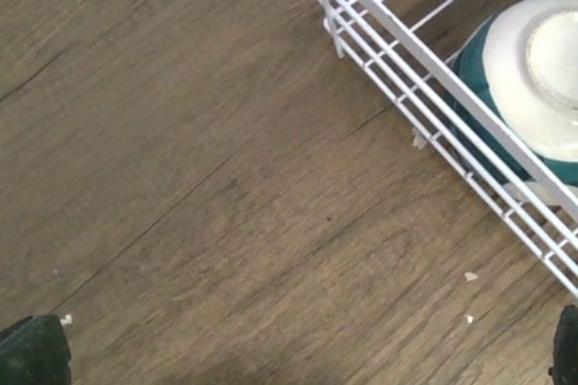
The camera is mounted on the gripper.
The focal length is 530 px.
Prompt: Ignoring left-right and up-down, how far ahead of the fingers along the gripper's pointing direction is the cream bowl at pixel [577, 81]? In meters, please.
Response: 0.165 m forward.

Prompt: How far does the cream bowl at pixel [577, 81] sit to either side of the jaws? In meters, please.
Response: From here, 0.126 m to the right.

